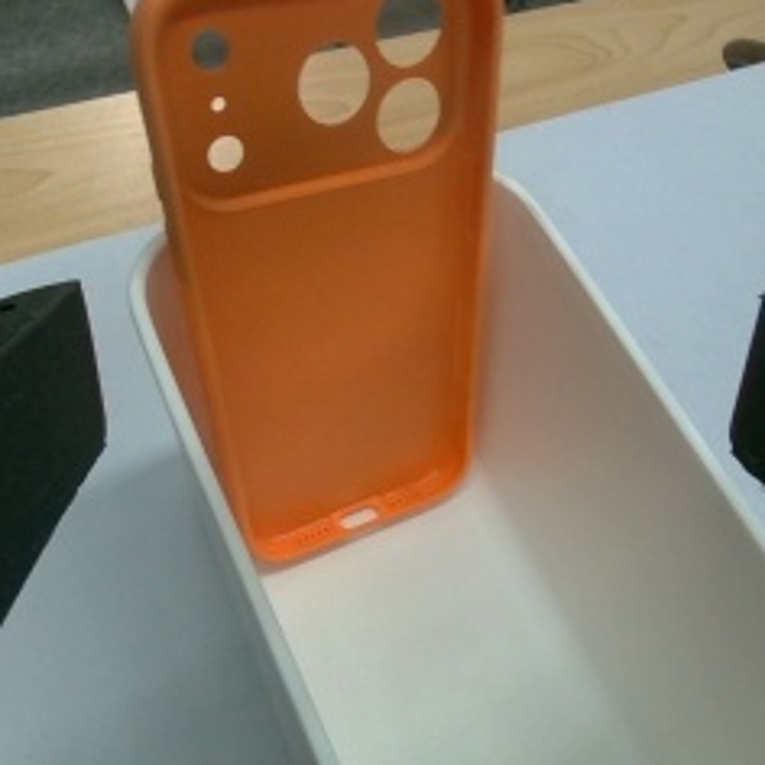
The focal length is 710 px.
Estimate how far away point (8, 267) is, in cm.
24.8
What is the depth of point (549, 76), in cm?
37.9
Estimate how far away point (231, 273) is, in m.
0.16
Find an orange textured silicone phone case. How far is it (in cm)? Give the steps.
Position in the image: (319, 273)
Endpoints: (153, 273), (481, 273)
Apparent span = 481 − 153 = 328 px
True span ≈ 8.0 cm
Depth = focal length × true span / apparent span = 710 × 8.0 / 328 = 17.3 cm
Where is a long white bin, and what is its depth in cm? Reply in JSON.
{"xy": [565, 623], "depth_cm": 20.8}
